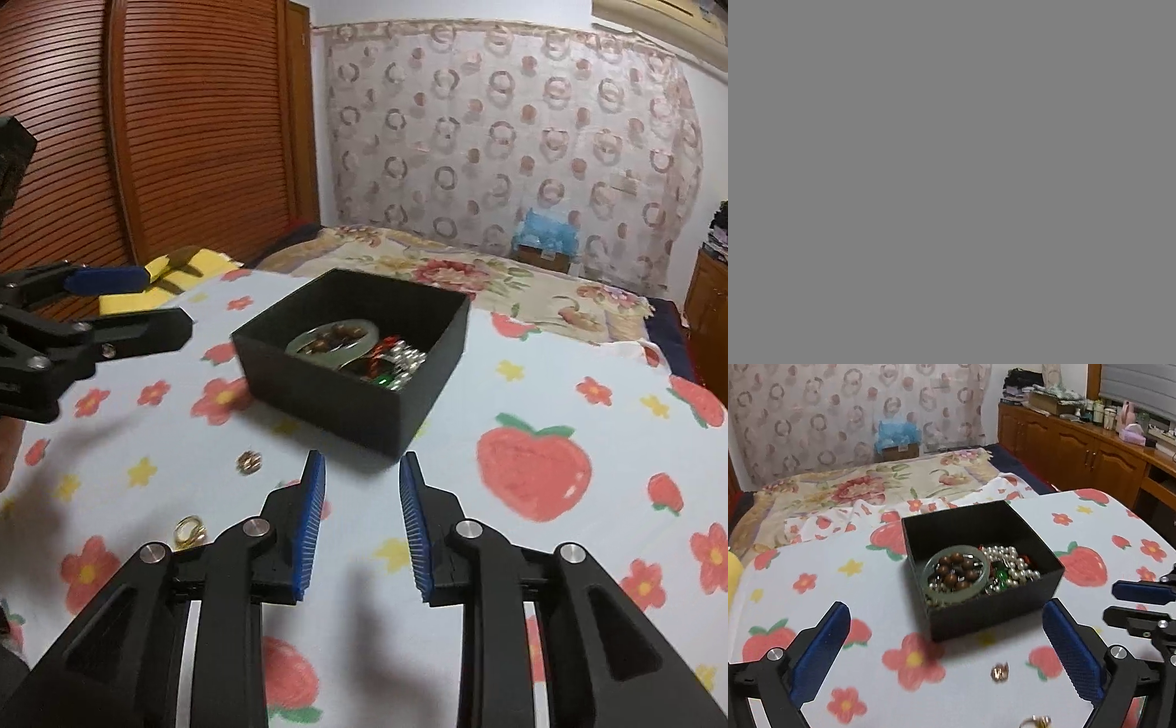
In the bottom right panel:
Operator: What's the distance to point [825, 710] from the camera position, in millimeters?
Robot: 149 millimeters or so.
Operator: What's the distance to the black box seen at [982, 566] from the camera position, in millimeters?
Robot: 246 millimeters or so.
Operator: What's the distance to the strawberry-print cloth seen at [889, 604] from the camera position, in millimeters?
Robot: 243 millimeters or so.
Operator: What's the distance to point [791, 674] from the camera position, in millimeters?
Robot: 58 millimeters or so.
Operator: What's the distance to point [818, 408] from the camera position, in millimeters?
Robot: 1473 millimeters or so.
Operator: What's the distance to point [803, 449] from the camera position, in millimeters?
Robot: 1618 millimeters or so.
